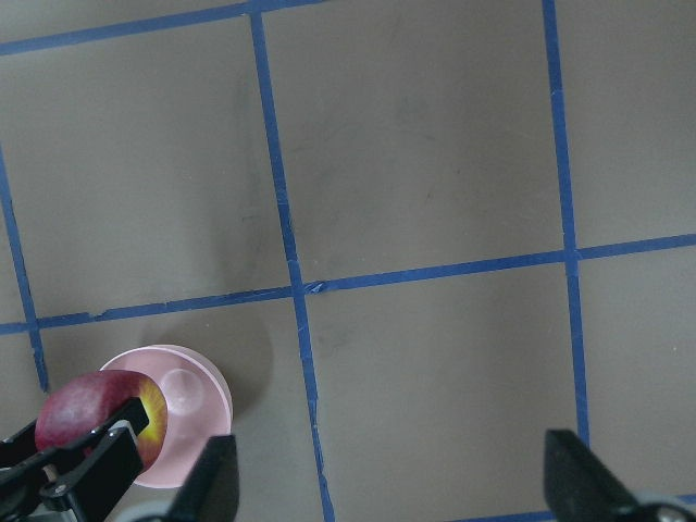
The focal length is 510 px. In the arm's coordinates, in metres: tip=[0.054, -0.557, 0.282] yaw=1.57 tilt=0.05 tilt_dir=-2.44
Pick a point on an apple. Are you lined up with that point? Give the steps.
Apple: at (73, 410)
Spot straight below the gripper: (377, 306)
Error right in the picture ≈ -0.200 m
Error up in the picture ≈ -0.045 m
Picture right, in the arm's axes = (cos(yaw), sin(yaw)) = (cos(1.57), sin(1.57)) = (0.001, 1.000)
Picture up, in the arm's axes = (-sin(yaw), cos(yaw)) = (-1.000, 0.001)
Move = error right · picture right + error up · picture up = -0.200 · (0.001, 1.000) + (-0.045) · (-1.000, 0.001) = (0.045, -0.200) m
Goal = tip + move = (0.054, -0.557) + (0.045, -0.200) = (0.099, -0.757) m
Distance to move = √(0.045² + (-0.200)²) = 0.205 m
Lined up (within 0.02 m)? 0.205 ≥ 0.02, so no
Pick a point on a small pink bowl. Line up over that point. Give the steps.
Small pink bowl: at (194, 386)
Spot straight below the gripper: (377, 306)
Error right in the picture ≈ -0.168 m
Error up in the picture ≈ -0.071 m
Picture right, in the arm's axes = (cos(yaw), sin(yaw)) = (cos(1.57), sin(1.57)) = (0.001, 1.000)
Picture up, in the arm's axes = (-sin(yaw), cos(yaw)) = (-1.000, 0.001)
Move = error right · picture right + error up · picture up = -0.168 · (0.001, 1.000) + (-0.071) · (-1.000, 0.001) = (0.071, -0.168) m
Goal = tip + move = (0.054, -0.557) + (0.071, -0.168) = (0.125, -0.725) m
Distance to move = √(0.071² + (-0.168)²) = 0.182 m
Already lined up (within 0.02 m)? 0.182 ≥ 0.02, so no
